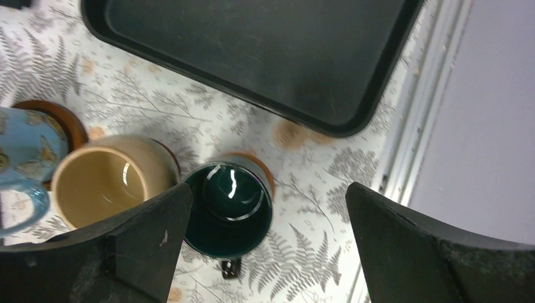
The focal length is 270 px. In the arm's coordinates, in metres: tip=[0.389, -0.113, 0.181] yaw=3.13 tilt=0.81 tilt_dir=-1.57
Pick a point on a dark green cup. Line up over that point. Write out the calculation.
Dark green cup: pixel (231, 182)
Where the gripper would land: (273, 159)
Gap right in the image ~ -0.050 m
Gap up in the image ~ -0.027 m
Image right, in the arm's axes = (cos(yaw), sin(yaw)) = (cos(3.13), sin(3.13)) = (-1.000, 0.012)
Image up, in the arm's axes = (-sin(yaw), cos(yaw)) = (-0.012, -1.000)
Move = gap right * image right + gap up * image up = -0.050 * (-1.000, 0.012) + (-0.027) * (-0.012, -1.000) = (0.050, 0.026) m
Target = tip + move = (0.389, -0.113) + (0.050, 0.026) = (0.439, -0.087) m
Distance to move = sqrt(0.050**2 + 0.026**2) = 0.056 m
Lined up before moving (within 0.02 m)? 0.056 >= 0.02, so no
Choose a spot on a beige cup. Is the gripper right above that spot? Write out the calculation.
Beige cup: pixel (119, 170)
Where the gripper would land: (273, 159)
Gap right in the image ~ -0.172 m
Gap up in the image ~ -0.008 m
Image right, in the arm's axes = (cos(yaw), sin(yaw)) = (cos(3.13), sin(3.13)) = (-1.000, 0.012)
Image up, in the arm's axes = (-sin(yaw), cos(yaw)) = (-0.012, -1.000)
Move = gap right * image right + gap up * image up = -0.172 * (-1.000, 0.012) + (-0.008) * (-0.012, -1.000) = (0.172, 0.006) m
Target = tip + move = (0.389, -0.113) + (0.172, 0.006) = (0.561, -0.107) m
Distance to move = sqrt(0.172**2 + 0.006**2) = 0.172 m
Lined up (within 0.02 m)? 0.172 >= 0.02, so no
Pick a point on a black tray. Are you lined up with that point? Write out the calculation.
Black tray: pixel (301, 56)
Where the gripper would land: (273, 159)
Gap right in the image ~ 0.034 m
Gap up in the image ~ 0.119 m
Image right, in the arm's axes = (cos(yaw), sin(yaw)) = (cos(3.13), sin(3.13)) = (-1.000, 0.012)
Image up, in the arm's axes = (-sin(yaw), cos(yaw)) = (-0.012, -1.000)
Move = gap right * image right + gap up * image up = 0.034 * (-1.000, 0.012) + 0.119 * (-0.012, -1.000) = (-0.035, -0.119) m
Target = tip + move = (0.389, -0.113) + (-0.035, -0.119) = (0.354, -0.232) m
Distance to move = sqrt((-0.035)**2 + (-0.119)**2) = 0.124 m
Lined up (within 0.02 m)? 0.124 >= 0.02, so no
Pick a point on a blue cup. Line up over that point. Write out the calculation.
Blue cup: pixel (34, 144)
Where the gripper would land: (273, 159)
Gap right in the image ~ -0.238 m
Gap up in the image ~ 0.021 m
Image right, in the arm's axes = (cos(yaw), sin(yaw)) = (cos(3.13), sin(3.13)) = (-1.000, 0.012)
Image up, in the arm's axes = (-sin(yaw), cos(yaw)) = (-0.012, -1.000)
Move = gap right * image right + gap up * image up = -0.238 * (-1.000, 0.012) + 0.021 * (-0.012, -1.000) = (0.238, -0.024) m
Target = tip + move = (0.389, -0.113) + (0.238, -0.024) = (0.627, -0.137) m
Distance to move = sqrt(0.238**2 + (-0.024)**2) = 0.239 m
Lined up before moving (within 0.02 m)? 0.239 >= 0.02, so no
